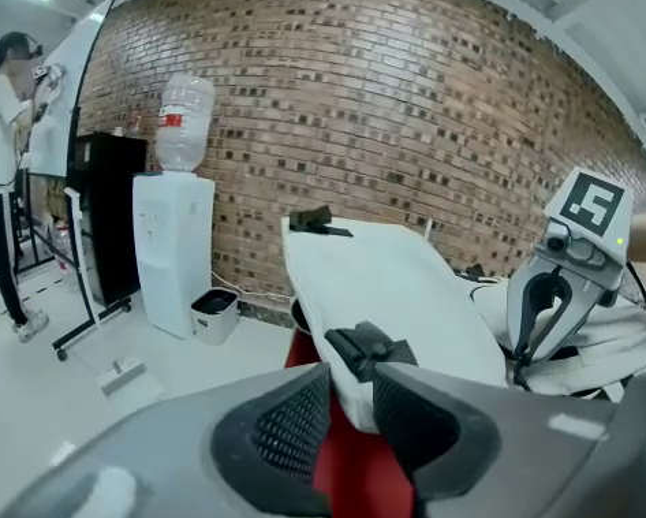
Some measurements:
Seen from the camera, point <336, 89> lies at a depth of 85.9 centimetres.
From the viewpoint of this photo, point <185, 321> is 97.3 centimetres away.
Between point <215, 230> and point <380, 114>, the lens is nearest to point <380, 114>.
